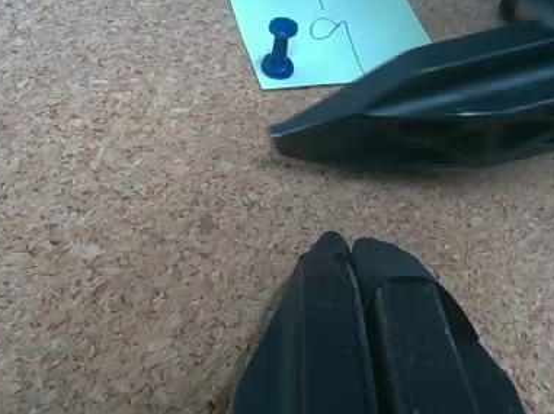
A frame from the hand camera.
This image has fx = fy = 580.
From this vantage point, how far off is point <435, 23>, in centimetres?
16.1 cm
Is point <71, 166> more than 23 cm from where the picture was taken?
No
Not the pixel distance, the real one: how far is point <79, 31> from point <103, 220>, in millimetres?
57 mm
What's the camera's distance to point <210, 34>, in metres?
0.145 m
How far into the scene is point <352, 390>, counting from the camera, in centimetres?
6.0 cm
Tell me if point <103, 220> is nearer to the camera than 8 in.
Yes
